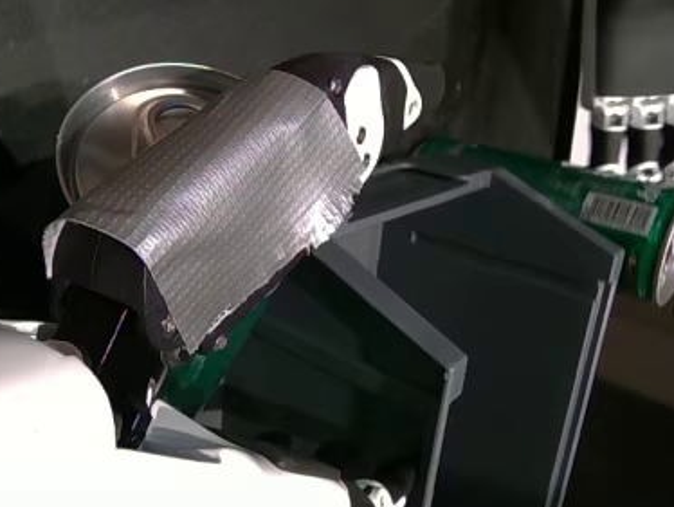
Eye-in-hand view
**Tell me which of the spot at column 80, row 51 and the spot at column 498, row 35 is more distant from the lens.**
the spot at column 498, row 35

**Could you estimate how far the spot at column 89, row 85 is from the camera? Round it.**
approx. 8 in

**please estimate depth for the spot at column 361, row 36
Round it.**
approx. 12 in

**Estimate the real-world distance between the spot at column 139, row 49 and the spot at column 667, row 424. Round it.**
approx. 86 in

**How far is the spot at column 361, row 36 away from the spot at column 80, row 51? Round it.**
approx. 6 in

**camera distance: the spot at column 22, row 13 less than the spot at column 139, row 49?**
yes

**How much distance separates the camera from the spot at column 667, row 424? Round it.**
approx. 82 in

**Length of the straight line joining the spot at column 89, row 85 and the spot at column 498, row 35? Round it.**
approx. 11 in

